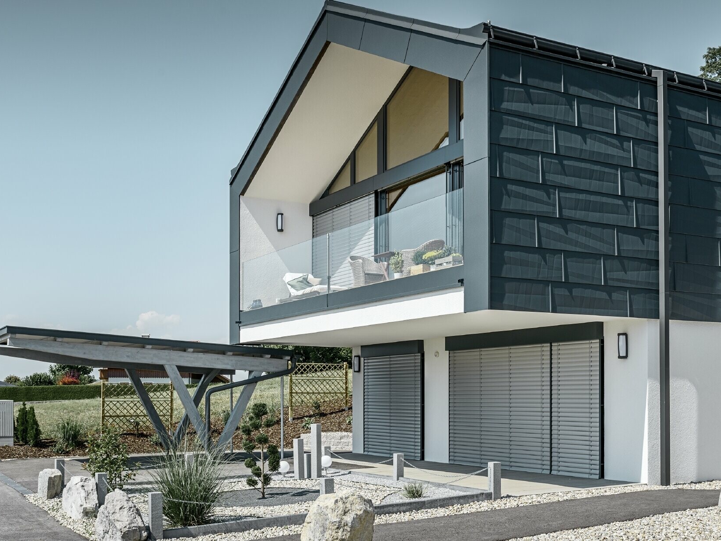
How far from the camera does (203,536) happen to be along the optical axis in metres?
8.43

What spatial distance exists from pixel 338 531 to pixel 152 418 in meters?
8.66

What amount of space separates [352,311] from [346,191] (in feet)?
12.4

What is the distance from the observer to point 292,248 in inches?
570

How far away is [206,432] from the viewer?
12.8 metres

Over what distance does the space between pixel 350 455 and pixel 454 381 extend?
3660mm

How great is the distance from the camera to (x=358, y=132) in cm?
1602

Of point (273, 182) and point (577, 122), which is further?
point (273, 182)

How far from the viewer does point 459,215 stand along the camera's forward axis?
35.6 feet

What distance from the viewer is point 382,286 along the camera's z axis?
12.2 metres

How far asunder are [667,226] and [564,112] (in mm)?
2223

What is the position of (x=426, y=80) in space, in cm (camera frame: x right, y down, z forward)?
(117, -335, 1456)

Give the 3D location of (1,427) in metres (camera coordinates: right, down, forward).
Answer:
(-8.16, 3.59, 19.38)

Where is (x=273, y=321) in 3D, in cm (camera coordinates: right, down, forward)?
(-160, 94, 1542)

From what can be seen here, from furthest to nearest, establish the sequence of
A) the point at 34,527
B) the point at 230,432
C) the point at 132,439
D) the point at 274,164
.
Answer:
the point at 132,439 → the point at 274,164 → the point at 230,432 → the point at 34,527

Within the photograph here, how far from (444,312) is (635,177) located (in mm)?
3336

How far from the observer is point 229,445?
1921cm

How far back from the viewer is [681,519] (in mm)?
8163

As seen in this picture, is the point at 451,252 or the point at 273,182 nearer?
the point at 451,252

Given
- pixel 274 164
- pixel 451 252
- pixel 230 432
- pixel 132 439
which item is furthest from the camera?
pixel 132 439

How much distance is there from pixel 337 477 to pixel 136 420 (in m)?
10.7

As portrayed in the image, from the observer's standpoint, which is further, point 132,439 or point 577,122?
point 132,439

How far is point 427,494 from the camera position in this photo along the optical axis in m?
10.5
